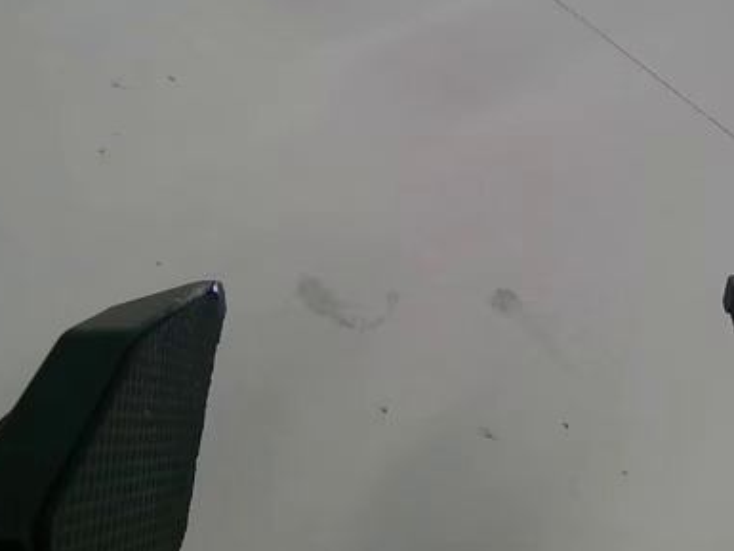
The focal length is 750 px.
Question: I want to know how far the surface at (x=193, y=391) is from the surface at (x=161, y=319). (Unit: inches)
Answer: 0.6 in

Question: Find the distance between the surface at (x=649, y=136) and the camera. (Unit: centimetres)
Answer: 27.4 cm

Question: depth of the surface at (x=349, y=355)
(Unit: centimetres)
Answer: 18.4 cm

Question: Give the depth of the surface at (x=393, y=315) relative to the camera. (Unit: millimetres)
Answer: 195 mm

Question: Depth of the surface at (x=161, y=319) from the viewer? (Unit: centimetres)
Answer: 8.4 cm

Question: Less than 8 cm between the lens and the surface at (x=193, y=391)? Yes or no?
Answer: no

